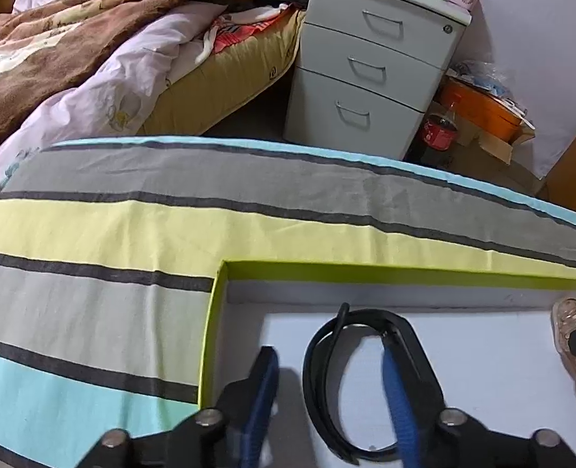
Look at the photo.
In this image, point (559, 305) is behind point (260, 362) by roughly 1.9 in.
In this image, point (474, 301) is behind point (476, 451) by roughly 3.9 in.
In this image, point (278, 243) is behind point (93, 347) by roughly 1.9 in.
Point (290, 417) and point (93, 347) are 3.7 in apart.
